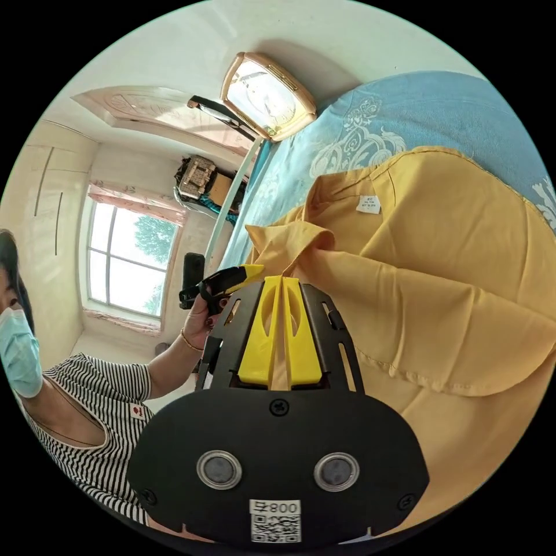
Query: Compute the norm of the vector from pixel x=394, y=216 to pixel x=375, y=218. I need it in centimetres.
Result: 6.1 centimetres
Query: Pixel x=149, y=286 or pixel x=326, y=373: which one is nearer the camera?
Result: pixel x=326, y=373
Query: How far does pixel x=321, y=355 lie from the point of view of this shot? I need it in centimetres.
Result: 6.7 centimetres
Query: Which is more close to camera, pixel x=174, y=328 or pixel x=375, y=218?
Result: pixel x=375, y=218
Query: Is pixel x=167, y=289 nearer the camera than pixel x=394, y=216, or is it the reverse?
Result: pixel x=394, y=216
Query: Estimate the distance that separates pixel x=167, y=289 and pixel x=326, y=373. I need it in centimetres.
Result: 347.8 centimetres
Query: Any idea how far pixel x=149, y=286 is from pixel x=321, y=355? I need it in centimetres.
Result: 368.7 centimetres
